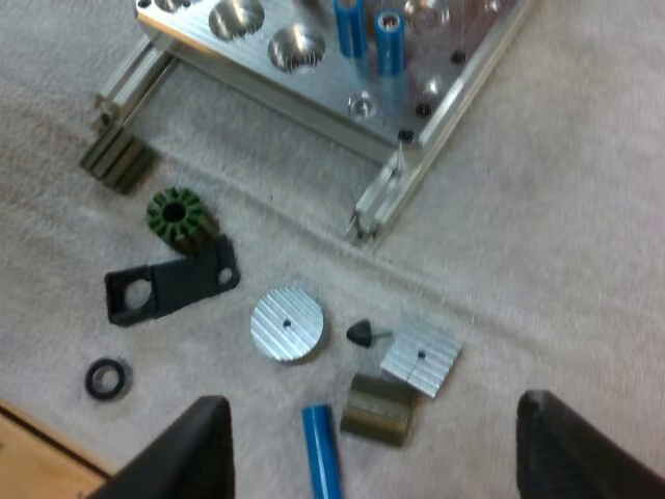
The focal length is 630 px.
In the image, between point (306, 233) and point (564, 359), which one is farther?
point (306, 233)

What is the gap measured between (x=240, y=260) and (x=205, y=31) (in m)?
0.165

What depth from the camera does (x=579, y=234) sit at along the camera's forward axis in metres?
0.443

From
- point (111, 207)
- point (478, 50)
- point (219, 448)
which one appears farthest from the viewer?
point (111, 207)

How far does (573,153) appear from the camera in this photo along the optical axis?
0.459m

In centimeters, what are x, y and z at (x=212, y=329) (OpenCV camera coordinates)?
(-9.1, 4.9, 44.9)

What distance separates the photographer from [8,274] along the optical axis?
47.7 centimetres

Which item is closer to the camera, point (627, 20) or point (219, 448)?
point (219, 448)

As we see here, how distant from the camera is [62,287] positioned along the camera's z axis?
0.469m

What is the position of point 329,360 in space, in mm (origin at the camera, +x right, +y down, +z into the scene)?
(-7, 69, 434)

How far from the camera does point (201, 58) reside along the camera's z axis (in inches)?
18.59

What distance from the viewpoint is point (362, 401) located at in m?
0.394

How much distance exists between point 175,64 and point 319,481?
33.4 centimetres

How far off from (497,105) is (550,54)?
5.8 cm

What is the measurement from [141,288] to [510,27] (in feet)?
1.066

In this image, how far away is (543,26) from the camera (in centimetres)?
49.0

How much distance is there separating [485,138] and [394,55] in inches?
4.07

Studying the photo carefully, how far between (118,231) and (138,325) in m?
0.075

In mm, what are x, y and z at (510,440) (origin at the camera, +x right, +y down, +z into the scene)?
(109, 116, 409)

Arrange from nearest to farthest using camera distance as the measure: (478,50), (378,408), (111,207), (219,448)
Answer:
(219,448), (378,408), (478,50), (111,207)

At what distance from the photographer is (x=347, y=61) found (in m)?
0.435

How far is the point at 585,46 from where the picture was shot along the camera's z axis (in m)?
0.482
